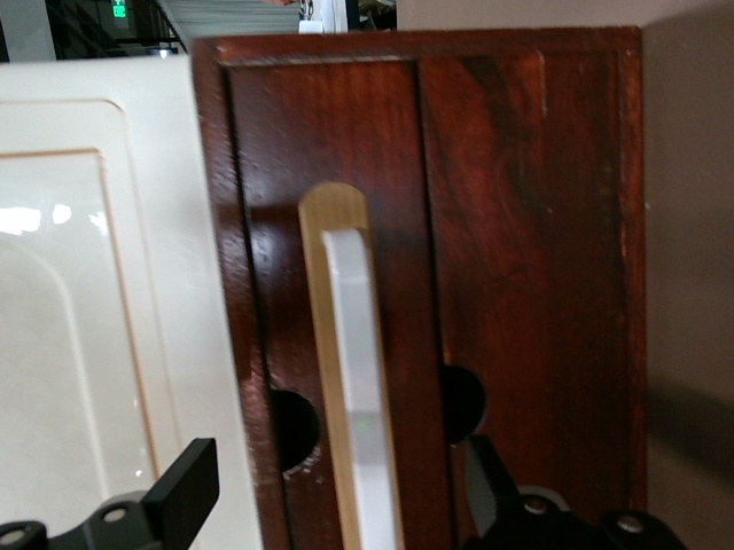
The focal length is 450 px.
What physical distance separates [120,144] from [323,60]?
8.6cm

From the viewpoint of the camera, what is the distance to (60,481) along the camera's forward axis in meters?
0.19

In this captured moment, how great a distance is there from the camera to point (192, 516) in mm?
125

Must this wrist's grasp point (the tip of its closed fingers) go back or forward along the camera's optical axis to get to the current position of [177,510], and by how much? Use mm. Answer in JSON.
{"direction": "back", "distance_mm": 48}

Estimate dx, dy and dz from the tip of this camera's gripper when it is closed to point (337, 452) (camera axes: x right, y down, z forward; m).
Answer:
(-0.003, 0.025, 0.038)

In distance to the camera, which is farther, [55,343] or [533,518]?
[55,343]

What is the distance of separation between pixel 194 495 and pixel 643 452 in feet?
0.72

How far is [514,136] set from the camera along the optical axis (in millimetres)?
191

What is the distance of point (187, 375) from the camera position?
19.2 centimetres

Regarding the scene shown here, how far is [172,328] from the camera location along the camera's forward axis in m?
0.19

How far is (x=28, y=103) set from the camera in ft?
0.54

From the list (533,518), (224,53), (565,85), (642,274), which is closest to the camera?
(533,518)

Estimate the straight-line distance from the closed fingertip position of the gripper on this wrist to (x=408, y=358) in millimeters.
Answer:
50

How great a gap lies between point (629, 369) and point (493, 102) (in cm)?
14.6

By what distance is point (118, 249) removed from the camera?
0.18m

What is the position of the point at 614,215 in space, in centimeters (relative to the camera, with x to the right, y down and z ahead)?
(11.3, -3.0, 20.5)

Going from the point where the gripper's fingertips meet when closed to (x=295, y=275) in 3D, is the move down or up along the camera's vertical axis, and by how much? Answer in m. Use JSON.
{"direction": "up", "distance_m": 0.055}

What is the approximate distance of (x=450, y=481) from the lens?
0.699 feet

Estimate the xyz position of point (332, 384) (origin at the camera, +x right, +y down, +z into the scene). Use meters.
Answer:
(-0.017, 0.045, 0.195)

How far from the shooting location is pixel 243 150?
0.18 m

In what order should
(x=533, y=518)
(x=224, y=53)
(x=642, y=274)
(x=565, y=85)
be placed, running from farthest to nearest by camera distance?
(x=642, y=274), (x=565, y=85), (x=224, y=53), (x=533, y=518)

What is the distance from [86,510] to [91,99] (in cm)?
17.4

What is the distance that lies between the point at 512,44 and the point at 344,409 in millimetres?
171

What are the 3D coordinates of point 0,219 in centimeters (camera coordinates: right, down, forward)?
(-14.3, -2.4, 17.1)

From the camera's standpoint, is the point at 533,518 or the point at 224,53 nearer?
the point at 533,518

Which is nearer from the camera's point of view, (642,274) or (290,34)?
(290,34)

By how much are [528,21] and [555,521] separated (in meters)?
0.29
